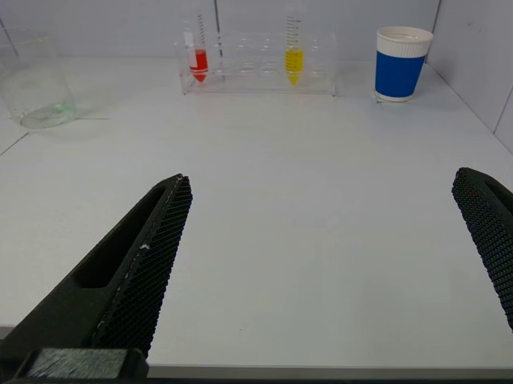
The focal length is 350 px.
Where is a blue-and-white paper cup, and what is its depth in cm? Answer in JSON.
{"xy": [403, 44], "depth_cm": 46.1}
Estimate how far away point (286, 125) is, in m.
0.461
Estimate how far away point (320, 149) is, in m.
0.414
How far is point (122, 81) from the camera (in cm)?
57.6
